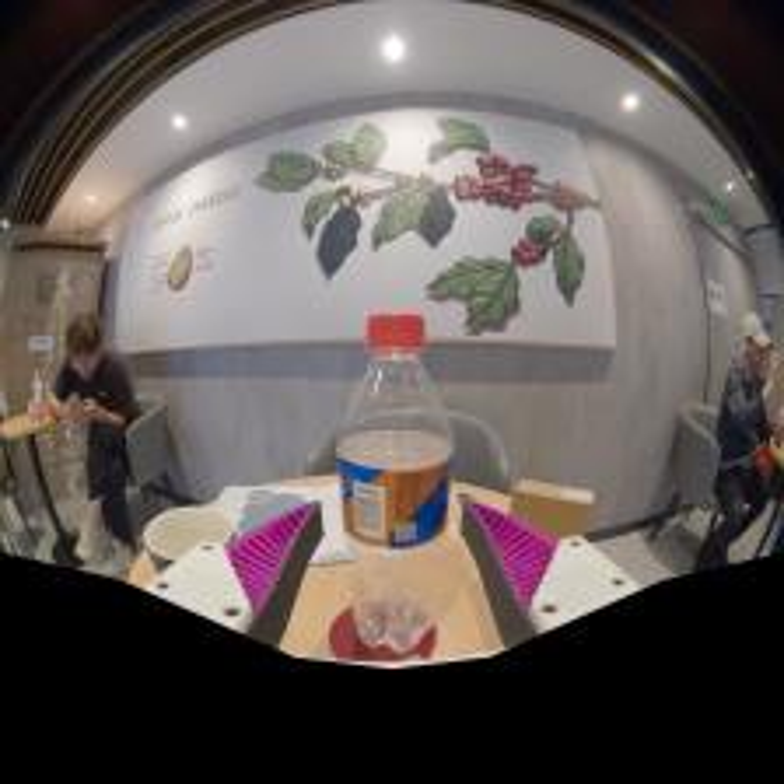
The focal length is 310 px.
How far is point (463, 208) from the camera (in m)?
1.073
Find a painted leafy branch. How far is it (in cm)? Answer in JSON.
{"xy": [488, 288], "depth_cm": 112.0}
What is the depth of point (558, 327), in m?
1.104
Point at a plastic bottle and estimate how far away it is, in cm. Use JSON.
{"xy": [397, 442], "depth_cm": 13.1}
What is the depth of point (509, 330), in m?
1.137
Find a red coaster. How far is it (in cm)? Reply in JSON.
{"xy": [344, 642], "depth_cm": 18.4}
